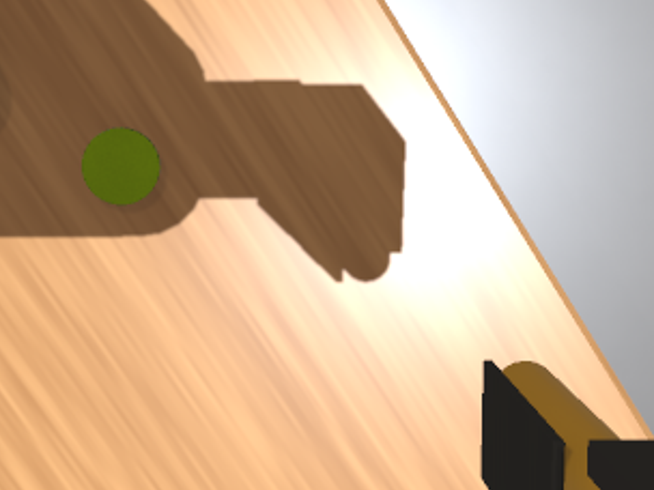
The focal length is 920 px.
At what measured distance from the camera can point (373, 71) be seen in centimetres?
22.4

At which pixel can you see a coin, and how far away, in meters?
(121, 166), 0.222 meters

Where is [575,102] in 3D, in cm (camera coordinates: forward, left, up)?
(88.5, -23.5, 13.7)

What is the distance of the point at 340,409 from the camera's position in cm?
24.5

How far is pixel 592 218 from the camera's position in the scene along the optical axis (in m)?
0.92

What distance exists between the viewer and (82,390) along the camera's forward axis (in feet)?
0.78

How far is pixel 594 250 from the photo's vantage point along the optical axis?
92.4cm

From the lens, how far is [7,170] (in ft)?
0.72

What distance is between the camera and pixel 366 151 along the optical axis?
22.9cm

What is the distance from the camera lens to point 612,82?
0.88 metres
